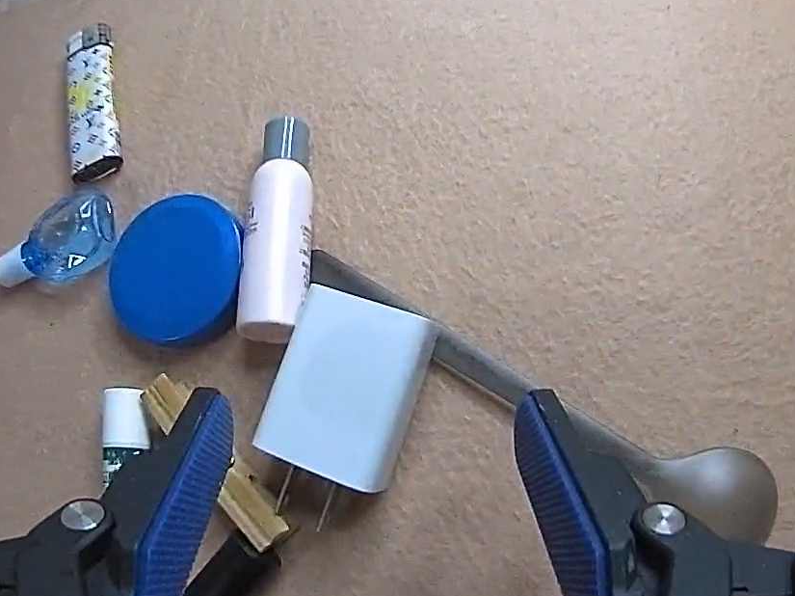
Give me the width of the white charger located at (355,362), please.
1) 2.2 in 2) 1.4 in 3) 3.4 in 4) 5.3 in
2)
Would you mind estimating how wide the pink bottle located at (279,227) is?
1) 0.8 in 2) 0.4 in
1)
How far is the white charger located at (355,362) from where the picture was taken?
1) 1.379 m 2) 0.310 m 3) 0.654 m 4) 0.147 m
4)
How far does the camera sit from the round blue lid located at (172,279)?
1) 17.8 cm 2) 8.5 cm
1)
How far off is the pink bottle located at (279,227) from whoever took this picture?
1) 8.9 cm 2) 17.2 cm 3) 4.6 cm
2)
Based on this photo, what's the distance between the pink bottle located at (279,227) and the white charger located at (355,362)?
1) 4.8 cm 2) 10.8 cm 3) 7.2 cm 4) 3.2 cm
1)
